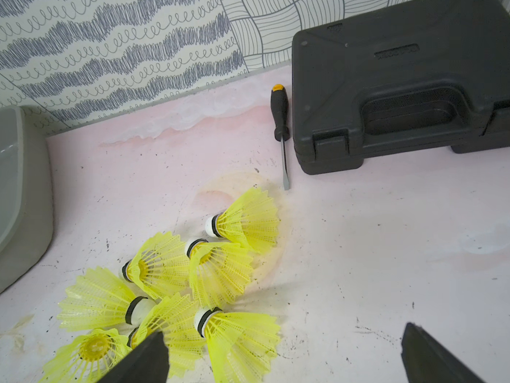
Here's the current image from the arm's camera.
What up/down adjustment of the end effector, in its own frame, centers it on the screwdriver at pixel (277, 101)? Up 2 inches
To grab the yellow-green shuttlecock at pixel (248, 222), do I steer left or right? Left
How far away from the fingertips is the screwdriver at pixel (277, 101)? 12 inches
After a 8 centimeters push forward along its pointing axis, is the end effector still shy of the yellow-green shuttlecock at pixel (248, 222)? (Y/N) Y
